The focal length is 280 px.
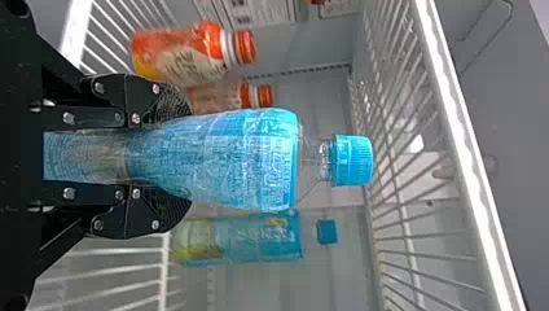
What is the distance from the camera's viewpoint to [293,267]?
49.3cm

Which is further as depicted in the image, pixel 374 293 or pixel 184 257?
pixel 374 293

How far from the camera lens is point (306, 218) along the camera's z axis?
1.673ft

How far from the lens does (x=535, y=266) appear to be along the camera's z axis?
38.4 centimetres

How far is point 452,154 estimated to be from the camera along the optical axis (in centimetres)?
17.2

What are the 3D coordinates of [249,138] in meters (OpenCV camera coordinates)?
(-0.015, -0.008, 0.139)

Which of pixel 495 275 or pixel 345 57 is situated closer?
pixel 495 275

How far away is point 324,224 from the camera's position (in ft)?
1.15

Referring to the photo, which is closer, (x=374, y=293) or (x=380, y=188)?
(x=380, y=188)

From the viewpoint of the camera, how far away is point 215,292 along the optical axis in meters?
0.49

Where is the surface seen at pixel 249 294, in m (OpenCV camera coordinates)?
(-0.052, 0.245, 0.487)

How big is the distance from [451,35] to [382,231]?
0.36 m

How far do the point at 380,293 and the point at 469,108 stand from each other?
0.36 metres

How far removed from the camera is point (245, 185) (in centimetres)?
13.9

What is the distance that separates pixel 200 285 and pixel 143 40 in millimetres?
372

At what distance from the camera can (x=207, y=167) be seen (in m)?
0.14

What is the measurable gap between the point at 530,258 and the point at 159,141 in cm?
50.1

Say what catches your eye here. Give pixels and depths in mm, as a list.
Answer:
- bottle (253, 158): 137 mm
